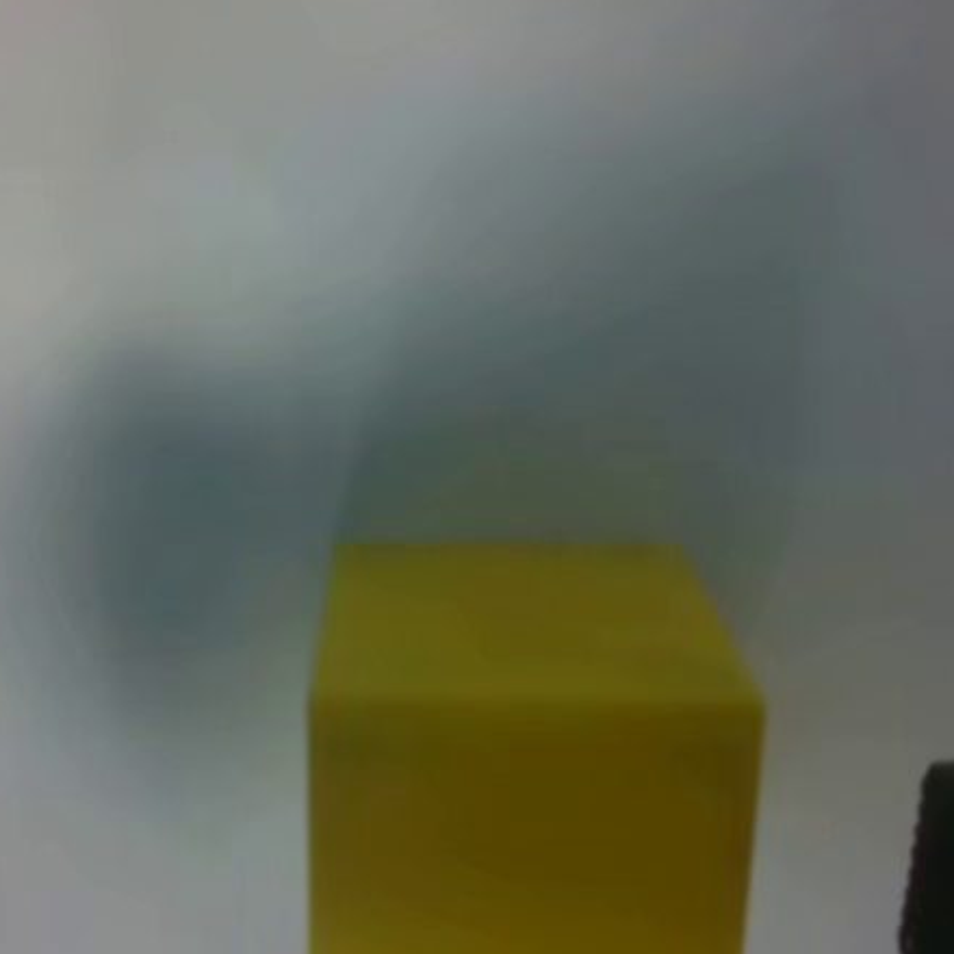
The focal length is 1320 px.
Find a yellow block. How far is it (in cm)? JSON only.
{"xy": [534, 768], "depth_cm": 11.5}
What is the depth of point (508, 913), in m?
0.118
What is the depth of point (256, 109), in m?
0.135
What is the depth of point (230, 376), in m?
0.143
